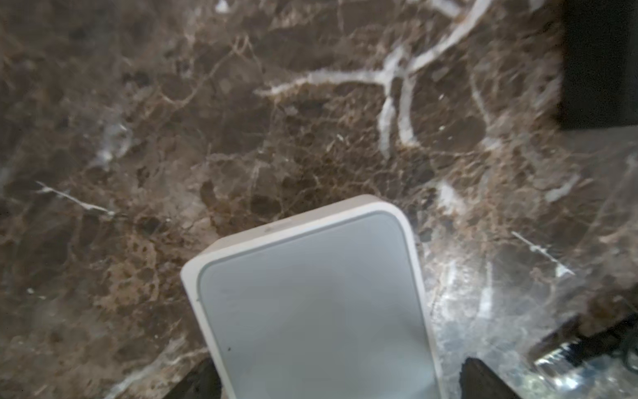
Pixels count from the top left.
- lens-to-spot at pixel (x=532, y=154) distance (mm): 102
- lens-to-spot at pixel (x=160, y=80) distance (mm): 98
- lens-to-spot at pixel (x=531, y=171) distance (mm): 102
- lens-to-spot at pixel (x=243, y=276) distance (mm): 82
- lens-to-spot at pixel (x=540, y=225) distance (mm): 105
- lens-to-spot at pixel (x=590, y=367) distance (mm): 112
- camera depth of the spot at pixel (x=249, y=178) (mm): 102
